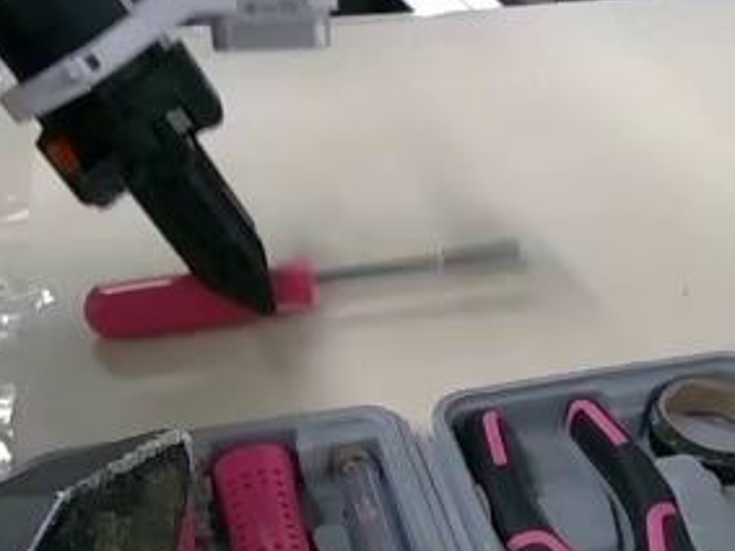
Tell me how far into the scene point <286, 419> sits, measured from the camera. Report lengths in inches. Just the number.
12.3
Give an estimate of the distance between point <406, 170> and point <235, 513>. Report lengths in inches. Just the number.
11.4
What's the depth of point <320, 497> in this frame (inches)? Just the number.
11.8
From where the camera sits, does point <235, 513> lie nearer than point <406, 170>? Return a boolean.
True
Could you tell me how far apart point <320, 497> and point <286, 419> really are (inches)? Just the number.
1.0
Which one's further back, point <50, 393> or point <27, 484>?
point <50, 393>
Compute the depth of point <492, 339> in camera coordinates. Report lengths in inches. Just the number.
15.6
